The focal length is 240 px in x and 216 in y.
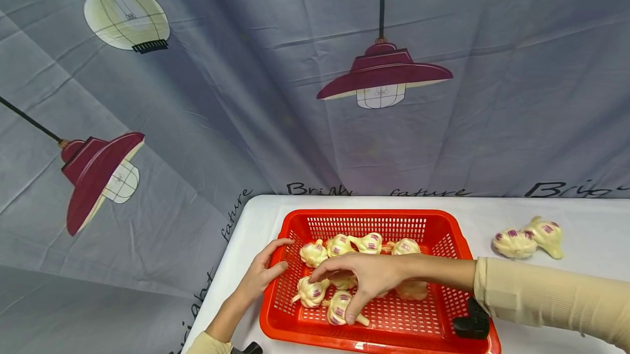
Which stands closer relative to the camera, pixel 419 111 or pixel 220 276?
pixel 419 111

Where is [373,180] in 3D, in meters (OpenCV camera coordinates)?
(0.147, 0.011, 0.603)

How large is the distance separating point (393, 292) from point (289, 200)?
1.189 feet

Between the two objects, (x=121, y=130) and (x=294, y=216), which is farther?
(x=294, y=216)

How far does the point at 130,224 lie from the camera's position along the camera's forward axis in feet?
1.193

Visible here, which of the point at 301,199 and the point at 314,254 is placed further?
the point at 301,199

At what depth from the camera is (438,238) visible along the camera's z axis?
1.645 feet

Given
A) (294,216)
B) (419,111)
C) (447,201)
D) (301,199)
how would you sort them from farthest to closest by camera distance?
1. (301,199)
2. (447,201)
3. (294,216)
4. (419,111)

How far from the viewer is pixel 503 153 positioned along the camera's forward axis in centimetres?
49.7

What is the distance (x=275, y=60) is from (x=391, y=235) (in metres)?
0.459

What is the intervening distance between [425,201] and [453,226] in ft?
0.548

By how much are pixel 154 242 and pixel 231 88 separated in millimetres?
327

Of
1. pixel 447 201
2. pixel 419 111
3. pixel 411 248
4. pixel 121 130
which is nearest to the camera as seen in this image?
pixel 121 130

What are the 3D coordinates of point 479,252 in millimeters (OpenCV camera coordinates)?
(340, 173, 510)

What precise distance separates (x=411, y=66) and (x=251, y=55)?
24.8 cm

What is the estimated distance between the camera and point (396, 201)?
2.037 feet

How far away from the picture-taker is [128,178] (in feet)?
1.225

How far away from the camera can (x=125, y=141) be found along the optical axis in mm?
370

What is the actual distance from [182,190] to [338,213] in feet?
1.160

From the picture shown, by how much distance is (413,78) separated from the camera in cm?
37.4

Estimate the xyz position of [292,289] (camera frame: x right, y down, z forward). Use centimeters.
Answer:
(-4.6, 25.2, 48.4)

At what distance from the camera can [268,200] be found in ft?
2.365

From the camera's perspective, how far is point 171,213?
44.9 centimetres
